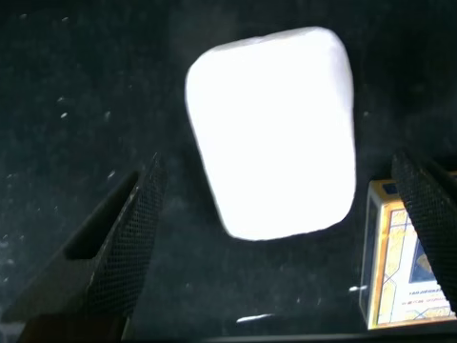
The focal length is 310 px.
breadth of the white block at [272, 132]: 59 mm
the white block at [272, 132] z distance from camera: 113 mm
